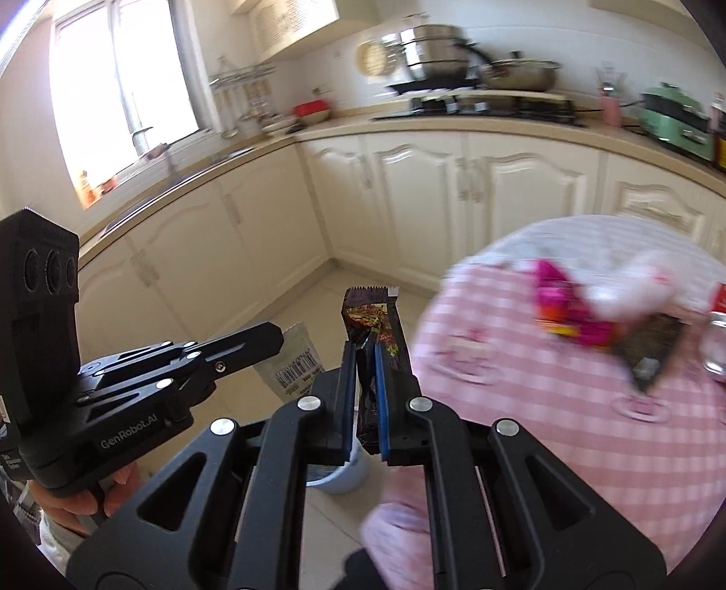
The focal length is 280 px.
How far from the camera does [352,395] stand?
0.281 ft

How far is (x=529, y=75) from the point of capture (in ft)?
1.895

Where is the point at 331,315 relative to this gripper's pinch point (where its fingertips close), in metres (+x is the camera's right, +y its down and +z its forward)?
(-0.161, 0.132, 1.199)

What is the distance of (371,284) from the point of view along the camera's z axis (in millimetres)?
1456

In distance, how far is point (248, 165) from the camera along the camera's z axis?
104.8 centimetres

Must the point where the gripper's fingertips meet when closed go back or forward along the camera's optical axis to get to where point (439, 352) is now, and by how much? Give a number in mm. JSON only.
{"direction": "forward", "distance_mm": 76}

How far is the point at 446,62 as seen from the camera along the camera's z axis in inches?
30.58

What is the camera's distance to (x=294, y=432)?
65 millimetres

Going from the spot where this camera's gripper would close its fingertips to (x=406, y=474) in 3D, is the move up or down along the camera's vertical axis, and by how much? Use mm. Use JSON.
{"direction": "down", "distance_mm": 79}

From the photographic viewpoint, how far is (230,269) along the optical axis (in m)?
1.131

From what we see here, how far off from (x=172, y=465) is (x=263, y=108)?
195.8 centimetres

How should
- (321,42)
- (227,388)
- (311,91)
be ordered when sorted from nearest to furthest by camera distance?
(227,388)
(321,42)
(311,91)

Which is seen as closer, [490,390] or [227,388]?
[490,390]

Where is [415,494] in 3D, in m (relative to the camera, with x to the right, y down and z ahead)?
(0.029, 0.123, 0.124)

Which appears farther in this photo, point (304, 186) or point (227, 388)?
point (304, 186)

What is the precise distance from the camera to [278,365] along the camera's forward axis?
5.86 inches

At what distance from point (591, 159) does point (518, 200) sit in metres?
0.267

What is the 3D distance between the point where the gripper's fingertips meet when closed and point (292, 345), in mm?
50

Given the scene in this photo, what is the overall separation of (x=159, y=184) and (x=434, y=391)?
162.8 centimetres

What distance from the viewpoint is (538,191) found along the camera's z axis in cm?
64.5

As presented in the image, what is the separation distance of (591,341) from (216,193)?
119.4 centimetres

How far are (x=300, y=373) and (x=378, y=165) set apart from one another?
0.954 metres

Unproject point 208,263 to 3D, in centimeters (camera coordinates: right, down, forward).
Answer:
(-65.4, -6.8, 104.1)

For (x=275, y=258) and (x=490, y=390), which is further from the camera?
(x=275, y=258)

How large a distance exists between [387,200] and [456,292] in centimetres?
86.8

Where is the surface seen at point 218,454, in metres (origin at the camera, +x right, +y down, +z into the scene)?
(-0.037, 0.044, 0.054)

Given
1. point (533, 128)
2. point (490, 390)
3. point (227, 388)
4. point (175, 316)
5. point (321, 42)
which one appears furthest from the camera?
point (321, 42)
